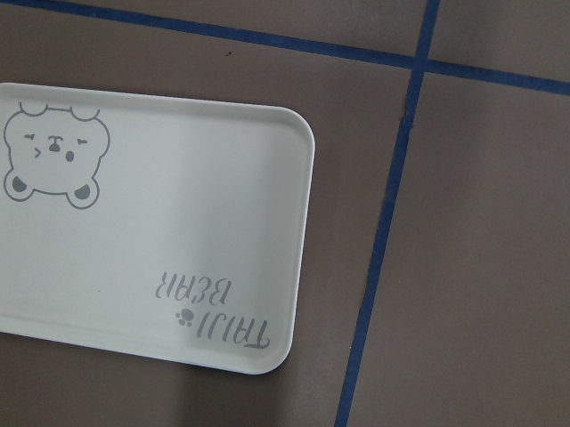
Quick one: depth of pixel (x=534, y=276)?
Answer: Roughly 0.326 metres
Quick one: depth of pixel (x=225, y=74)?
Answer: Roughly 0.352 metres
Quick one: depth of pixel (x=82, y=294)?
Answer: Roughly 0.365 metres
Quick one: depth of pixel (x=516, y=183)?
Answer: Roughly 0.327 metres
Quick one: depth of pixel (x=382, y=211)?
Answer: Roughly 0.338 metres
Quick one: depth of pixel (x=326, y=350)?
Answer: Roughly 0.343 metres
